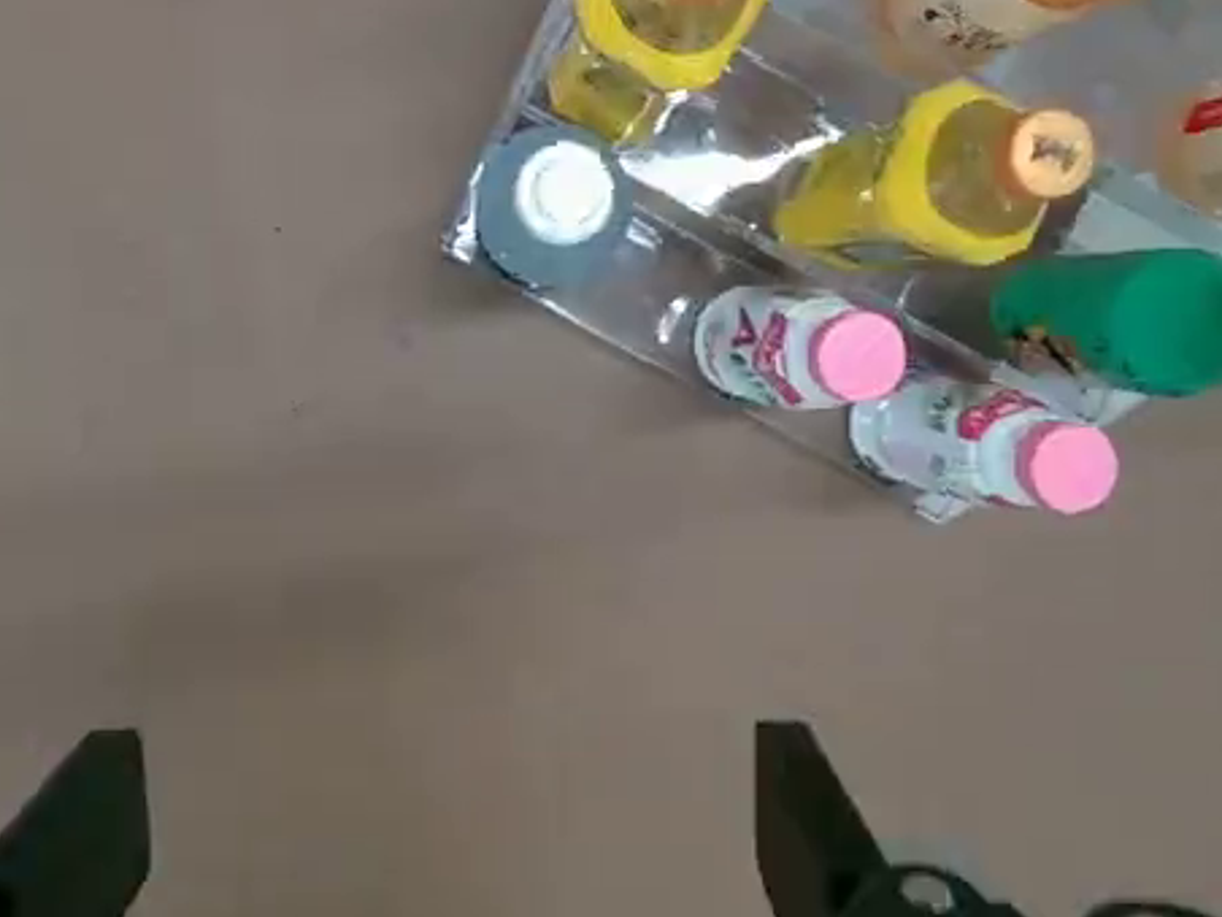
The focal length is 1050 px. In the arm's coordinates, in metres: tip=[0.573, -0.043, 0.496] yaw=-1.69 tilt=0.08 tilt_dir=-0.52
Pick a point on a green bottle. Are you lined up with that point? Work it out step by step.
Green bottle: at (1147, 320)
Going straight down, the gripper lands at: (481, 425)
Error right in the image ≈ 0.278 m
Error up in the image ≈ 0.060 m
Image right, in the arm's axes = (cos(yaw), sin(yaw)) = (cos(-1.69), sin(-1.69)) = (-0.119, -0.993)
Image up, in the arm's axes = (-sin(yaw), cos(yaw)) = (0.993, -0.119)
Move = error right · image right + error up · image up = 0.278 · (-0.119, -0.993) + 0.060 · (0.993, -0.119) = (0.026, -0.283) m
Target = tip + move = (0.573, -0.043) + (0.026, -0.283) = (0.599, -0.326) m
Distance to move = √(0.026² + (-0.283)²) = 0.284 m
Lined up (within 0.02 m)? 0.284 ≥ 0.02, so no
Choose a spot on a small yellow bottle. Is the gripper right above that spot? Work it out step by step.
Small yellow bottle: at (955, 185)
Going straight down, the gripper lands at: (481, 425)
Error right in the image ≈ 0.171 m
Error up in the image ≈ 0.109 m
Image right, in the arm's axes = (cos(yaw), sin(yaw)) = (cos(-1.69), sin(-1.69)) = (-0.119, -0.993)
Image up, in the arm's axes = (-sin(yaw), cos(yaw)) = (0.993, -0.119)
Move = error right · image right + error up · image up = 0.171 · (-0.119, -0.993) + 0.109 · (0.993, -0.119) = (0.088, -0.183) m
Target = tip + move = (0.573, -0.043) + (0.088, -0.183) = (0.661, -0.226) m
Distance to move = √(0.088² + (-0.183)²) = 0.203 m
Lined up (within 0.02 m)? 0.203 ≥ 0.02, so no
